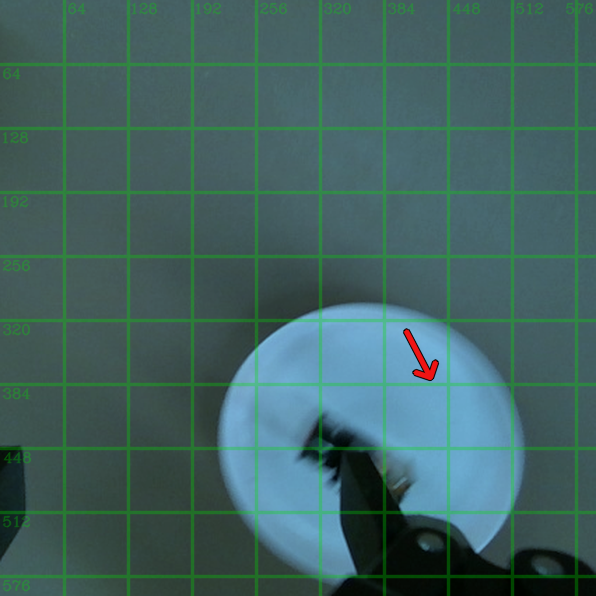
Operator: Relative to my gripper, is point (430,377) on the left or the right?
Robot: Right
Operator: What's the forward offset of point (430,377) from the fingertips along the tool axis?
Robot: ~17 centimeters
